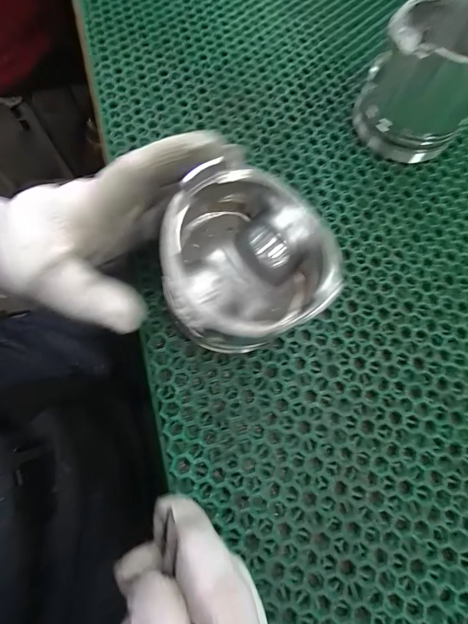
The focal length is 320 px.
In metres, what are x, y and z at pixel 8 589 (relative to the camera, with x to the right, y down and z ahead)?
(-0.129, 0.159, 0.199)

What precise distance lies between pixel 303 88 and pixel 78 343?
0.370 meters

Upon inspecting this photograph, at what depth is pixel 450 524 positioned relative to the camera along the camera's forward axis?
0.662ft

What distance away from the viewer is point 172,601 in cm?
12.3

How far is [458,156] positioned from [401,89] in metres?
0.091

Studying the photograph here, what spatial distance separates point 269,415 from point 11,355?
29.9 centimetres

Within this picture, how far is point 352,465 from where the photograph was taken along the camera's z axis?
0.211 metres

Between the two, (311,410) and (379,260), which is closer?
(311,410)

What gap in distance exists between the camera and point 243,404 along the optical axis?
22.4cm

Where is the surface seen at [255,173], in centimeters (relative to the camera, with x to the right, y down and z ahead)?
(1.2, -7.6, 17.0)

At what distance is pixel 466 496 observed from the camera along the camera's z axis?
204 mm

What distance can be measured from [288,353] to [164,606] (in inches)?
5.85

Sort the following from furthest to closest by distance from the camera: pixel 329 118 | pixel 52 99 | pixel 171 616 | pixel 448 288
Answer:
pixel 52 99 > pixel 329 118 > pixel 448 288 > pixel 171 616

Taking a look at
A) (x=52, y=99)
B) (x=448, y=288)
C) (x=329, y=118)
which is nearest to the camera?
(x=448, y=288)

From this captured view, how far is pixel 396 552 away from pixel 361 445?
0.062 meters

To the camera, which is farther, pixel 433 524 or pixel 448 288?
pixel 448 288

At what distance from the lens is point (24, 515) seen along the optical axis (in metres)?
0.233

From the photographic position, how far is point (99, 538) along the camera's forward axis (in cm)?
27.6

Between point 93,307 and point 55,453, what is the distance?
176 mm

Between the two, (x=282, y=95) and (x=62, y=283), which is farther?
(x=282, y=95)

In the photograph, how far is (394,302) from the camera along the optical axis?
0.239 m

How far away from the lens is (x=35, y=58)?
0.595 m

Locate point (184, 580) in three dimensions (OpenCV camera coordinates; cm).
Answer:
(-1.8, 9.8, 12.3)
